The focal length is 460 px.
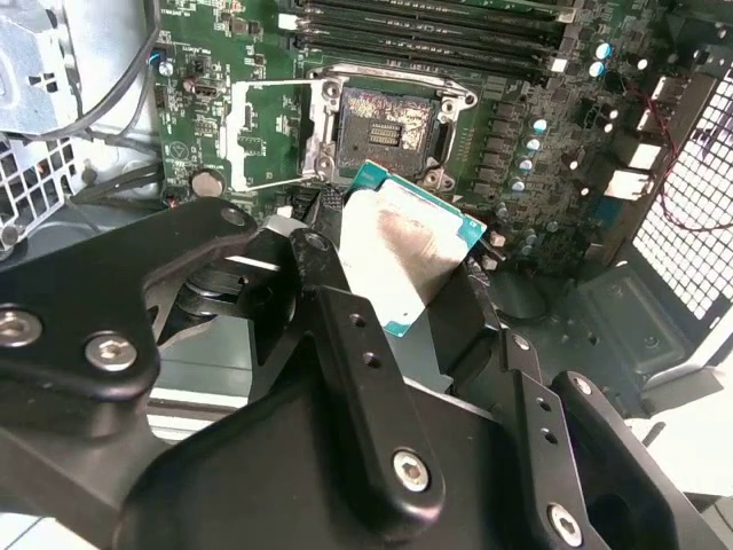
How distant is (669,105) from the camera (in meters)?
0.258

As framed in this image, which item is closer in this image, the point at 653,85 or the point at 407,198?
the point at 407,198

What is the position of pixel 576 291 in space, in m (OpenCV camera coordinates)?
(0.139, 0.012, 0.297)

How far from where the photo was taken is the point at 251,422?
0.065 m

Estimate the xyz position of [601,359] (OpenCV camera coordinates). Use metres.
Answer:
(0.135, 0.049, 0.258)

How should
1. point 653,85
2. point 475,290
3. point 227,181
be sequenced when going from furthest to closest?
point 227,181, point 653,85, point 475,290

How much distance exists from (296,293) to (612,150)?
0.263 m

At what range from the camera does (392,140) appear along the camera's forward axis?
0.938ft

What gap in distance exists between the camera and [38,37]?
18.5cm

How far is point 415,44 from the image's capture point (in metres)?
0.256

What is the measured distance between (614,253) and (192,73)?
28.9 centimetres

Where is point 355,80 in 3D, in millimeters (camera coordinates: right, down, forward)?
(-5, -113, 268)

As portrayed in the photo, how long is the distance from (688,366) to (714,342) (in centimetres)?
1.6

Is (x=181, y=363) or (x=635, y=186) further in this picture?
(x=635, y=186)

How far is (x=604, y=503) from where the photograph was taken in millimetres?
91

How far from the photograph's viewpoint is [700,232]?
23.0cm

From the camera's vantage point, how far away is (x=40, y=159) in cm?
27.2

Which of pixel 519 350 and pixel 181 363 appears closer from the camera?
pixel 519 350

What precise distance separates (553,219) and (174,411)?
26.8cm

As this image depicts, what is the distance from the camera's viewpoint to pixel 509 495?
0.073 meters

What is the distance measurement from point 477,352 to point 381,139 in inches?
7.64

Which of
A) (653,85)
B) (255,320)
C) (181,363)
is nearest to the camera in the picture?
(255,320)

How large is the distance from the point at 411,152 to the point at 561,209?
0.114m
